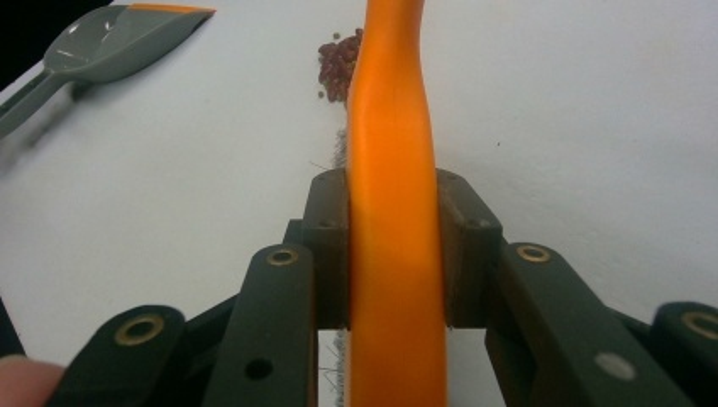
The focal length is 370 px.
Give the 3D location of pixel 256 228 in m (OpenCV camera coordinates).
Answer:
(-0.062, 0.015, 0.223)

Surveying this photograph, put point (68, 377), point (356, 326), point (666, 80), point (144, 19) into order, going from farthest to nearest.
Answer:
1. point (144, 19)
2. point (666, 80)
3. point (356, 326)
4. point (68, 377)

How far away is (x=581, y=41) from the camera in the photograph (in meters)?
0.217

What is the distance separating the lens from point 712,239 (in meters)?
0.145

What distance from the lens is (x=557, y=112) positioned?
19.7cm

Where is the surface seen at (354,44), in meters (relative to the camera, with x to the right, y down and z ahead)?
(-0.003, -0.121, 0.281)

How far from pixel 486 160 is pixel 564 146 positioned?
3.8 cm

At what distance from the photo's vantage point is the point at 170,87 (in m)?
0.347

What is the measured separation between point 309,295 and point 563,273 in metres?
0.046

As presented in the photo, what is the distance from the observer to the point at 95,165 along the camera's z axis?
1.046ft

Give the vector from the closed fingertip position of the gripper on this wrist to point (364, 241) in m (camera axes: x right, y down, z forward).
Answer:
(-0.007, 0.002, -0.029)

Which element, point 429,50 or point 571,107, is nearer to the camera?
point 571,107

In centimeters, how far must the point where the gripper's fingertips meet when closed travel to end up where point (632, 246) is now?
11.4

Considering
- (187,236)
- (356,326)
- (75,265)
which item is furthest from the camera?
(75,265)

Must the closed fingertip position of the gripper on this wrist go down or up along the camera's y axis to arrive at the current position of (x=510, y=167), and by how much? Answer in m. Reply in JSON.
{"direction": "up", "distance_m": 0.025}

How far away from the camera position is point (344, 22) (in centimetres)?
30.7

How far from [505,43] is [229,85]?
0.220m

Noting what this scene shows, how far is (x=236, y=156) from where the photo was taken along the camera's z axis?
26.3 centimetres

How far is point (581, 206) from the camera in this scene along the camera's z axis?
168mm

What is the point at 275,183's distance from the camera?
23.7 centimetres

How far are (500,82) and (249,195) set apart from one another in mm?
171

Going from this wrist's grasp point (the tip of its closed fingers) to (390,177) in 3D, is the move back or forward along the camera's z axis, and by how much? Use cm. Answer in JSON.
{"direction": "back", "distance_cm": 3.2}

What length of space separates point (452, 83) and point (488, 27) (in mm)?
54

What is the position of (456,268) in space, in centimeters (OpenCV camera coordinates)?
(2.1, 1.4, 7.8)

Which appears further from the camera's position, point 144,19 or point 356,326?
point 144,19

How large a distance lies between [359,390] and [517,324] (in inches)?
1.42
